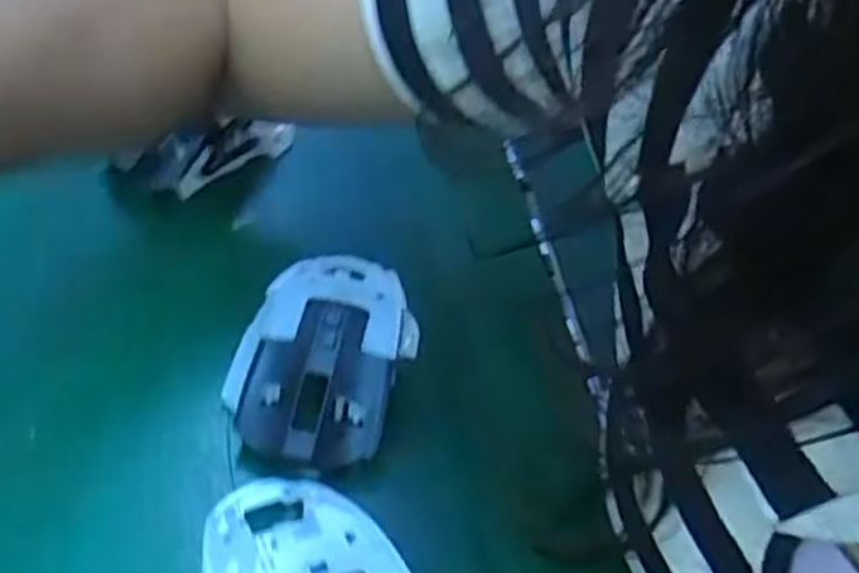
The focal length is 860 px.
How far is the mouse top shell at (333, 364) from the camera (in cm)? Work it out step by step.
Edge pixels: (364, 258), (278, 466)
Actual size ≈ 9.2 cm
Size in the image = √((364 - 278)² + (466 - 258)²) = 225 px
Distance from the camera = focal length · actual size / size in the image = 860 · 9.2 / 225 = 35.2 cm
